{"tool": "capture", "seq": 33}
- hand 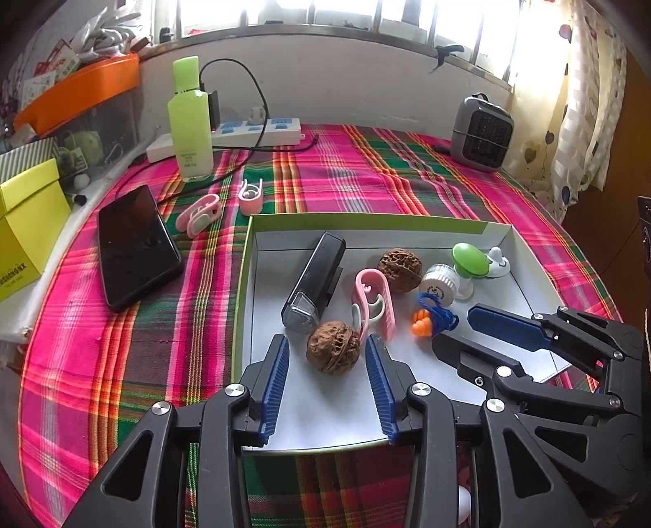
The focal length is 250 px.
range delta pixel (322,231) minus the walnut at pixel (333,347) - 2.6 inches
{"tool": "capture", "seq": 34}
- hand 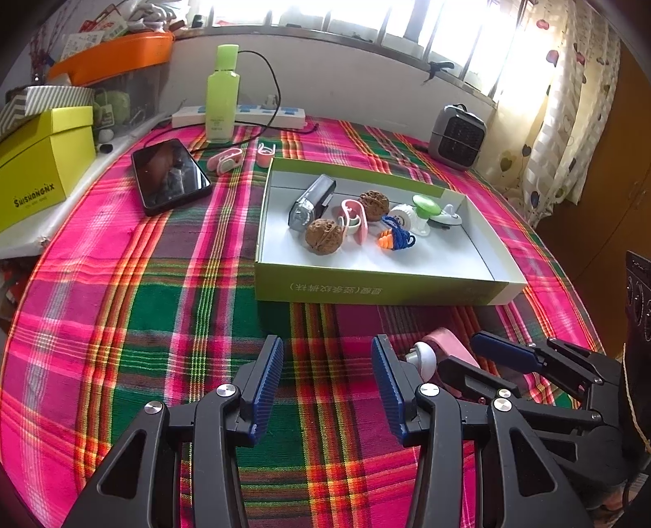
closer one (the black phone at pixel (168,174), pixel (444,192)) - the black phone at pixel (168,174)
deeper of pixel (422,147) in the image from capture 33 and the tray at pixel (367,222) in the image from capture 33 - pixel (422,147) in the image from capture 33
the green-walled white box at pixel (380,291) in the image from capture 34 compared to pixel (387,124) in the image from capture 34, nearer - the green-walled white box at pixel (380,291) in the image from capture 34
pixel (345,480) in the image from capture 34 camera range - 3.7 inches
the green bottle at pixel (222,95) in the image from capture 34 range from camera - 10.8 inches
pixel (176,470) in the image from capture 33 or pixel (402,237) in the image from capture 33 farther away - pixel (402,237) in the image from capture 33
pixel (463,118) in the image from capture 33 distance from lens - 13.0 inches
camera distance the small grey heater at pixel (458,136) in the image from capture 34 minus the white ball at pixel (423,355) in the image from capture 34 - 11.5 inches
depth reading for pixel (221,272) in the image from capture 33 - 7.0 inches
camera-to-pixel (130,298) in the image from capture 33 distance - 5.8 inches
